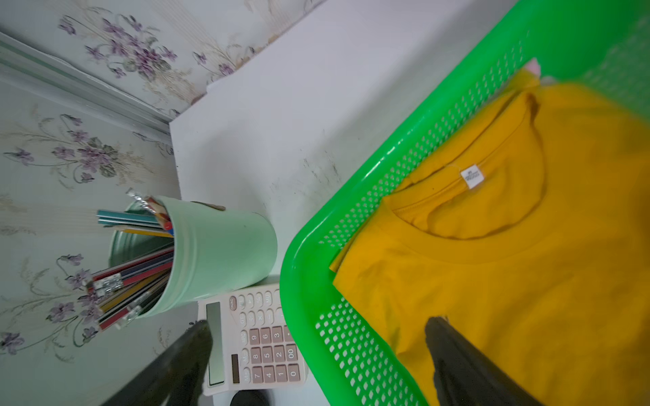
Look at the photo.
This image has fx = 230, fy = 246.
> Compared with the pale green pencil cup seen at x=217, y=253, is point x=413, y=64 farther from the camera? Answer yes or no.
Yes.
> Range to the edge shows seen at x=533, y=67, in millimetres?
203 mm.
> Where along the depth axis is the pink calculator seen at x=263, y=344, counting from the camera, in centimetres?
30.1 cm.
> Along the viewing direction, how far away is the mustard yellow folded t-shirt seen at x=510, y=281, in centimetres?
19.4 cm.
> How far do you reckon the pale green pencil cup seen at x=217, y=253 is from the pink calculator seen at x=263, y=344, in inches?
5.7 in.
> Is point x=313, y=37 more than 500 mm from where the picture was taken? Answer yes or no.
No.
